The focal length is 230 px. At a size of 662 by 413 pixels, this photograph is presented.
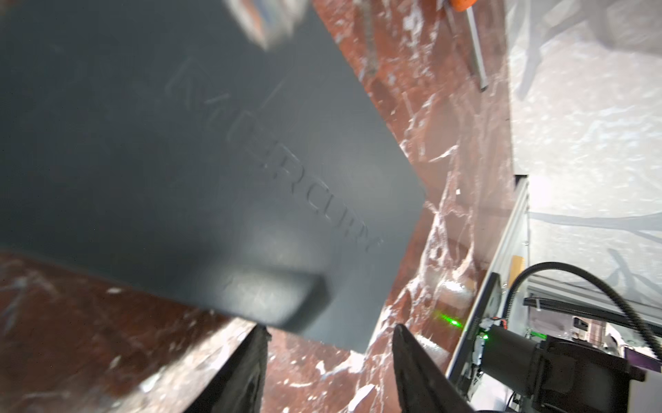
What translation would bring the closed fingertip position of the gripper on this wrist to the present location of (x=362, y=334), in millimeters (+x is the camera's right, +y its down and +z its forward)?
(20, 18, 39)

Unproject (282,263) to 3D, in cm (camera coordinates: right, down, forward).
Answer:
(-1.8, 2.1, 9.0)

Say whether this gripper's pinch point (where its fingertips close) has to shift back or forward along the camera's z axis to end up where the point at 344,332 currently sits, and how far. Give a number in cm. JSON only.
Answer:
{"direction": "forward", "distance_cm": 2.7}

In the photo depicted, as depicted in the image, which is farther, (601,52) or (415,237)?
(601,52)

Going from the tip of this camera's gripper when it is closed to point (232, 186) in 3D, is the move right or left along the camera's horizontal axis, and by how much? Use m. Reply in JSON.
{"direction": "left", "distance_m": 0.030}

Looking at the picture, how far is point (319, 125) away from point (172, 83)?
0.166 feet

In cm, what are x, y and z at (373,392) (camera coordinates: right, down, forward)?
(3.5, 14.0, 18.6)

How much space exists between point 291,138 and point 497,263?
424 millimetres

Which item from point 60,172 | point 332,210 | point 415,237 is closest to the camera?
point 60,172

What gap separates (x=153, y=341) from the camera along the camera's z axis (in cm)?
8.5

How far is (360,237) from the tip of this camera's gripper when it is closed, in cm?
4.7

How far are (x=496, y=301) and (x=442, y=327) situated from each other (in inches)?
6.90

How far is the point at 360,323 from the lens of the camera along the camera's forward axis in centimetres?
13.0

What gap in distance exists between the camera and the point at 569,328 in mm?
552

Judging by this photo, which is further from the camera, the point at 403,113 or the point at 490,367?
the point at 490,367

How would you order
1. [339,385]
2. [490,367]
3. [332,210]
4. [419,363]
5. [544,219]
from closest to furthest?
[419,363], [332,210], [339,385], [490,367], [544,219]

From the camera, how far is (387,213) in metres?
0.135

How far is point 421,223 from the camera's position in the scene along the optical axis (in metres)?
0.207

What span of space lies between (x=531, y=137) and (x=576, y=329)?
1.515 ft

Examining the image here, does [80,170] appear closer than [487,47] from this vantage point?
Yes

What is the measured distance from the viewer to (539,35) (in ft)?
1.092

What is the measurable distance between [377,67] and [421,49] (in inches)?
2.24

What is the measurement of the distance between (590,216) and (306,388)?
58.9 centimetres

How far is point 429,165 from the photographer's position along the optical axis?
20.5cm

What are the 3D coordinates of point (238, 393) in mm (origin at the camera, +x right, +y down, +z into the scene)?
(-26, 51, 67)

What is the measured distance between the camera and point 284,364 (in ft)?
0.411

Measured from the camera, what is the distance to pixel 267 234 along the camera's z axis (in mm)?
84
